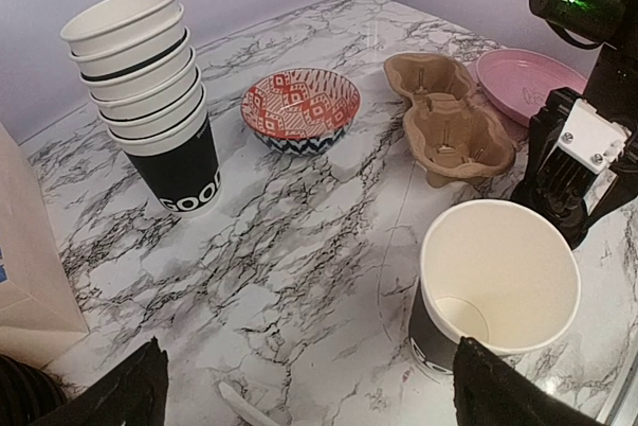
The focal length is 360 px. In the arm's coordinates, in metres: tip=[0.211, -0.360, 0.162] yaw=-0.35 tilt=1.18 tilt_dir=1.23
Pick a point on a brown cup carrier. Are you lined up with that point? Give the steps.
Brown cup carrier: pixel (458, 139)
Going straight down, the gripper lands at: (320, 413)
Gap right in the picture ≈ 0.157 m
Gap up in the picture ≈ 0.247 m
Picture right, in the arm's axes = (cos(yaw), sin(yaw)) = (cos(-0.35), sin(-0.35)) = (0.939, -0.343)
Picture up, in the arm's axes = (-sin(yaw), cos(yaw)) = (0.343, 0.939)
Move = gap right · picture right + gap up · picture up = 0.157 · (0.939, -0.343) + 0.247 · (0.343, 0.939) = (0.232, 0.178) m
New position = tip + move = (0.211, -0.360) + (0.232, 0.178) = (0.443, -0.182) m
Distance to move = √(0.232² + 0.178²) = 0.292 m
Lined up (within 0.02 m)? 0.292 ≥ 0.02, so no
